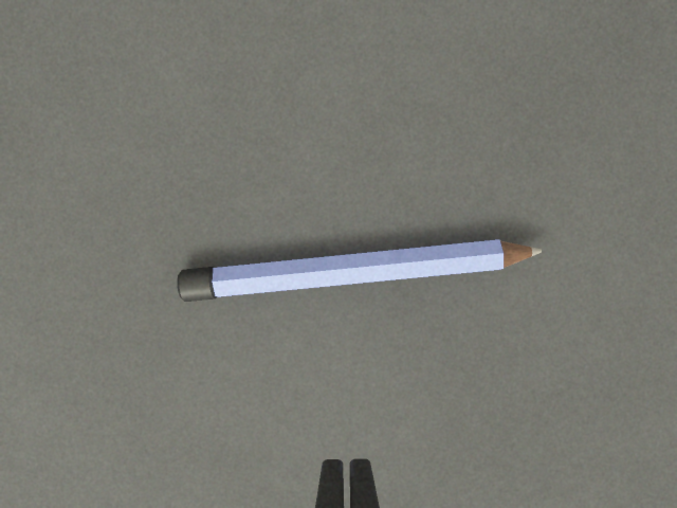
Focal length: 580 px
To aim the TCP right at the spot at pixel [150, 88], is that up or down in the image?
up
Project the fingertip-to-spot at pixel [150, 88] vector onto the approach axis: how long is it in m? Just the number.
0.112
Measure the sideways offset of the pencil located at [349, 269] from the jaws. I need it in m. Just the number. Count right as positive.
0.003
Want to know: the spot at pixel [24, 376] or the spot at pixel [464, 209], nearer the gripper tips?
spot at pixel [464, 209]
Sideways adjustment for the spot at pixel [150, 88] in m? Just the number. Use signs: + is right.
-0.056
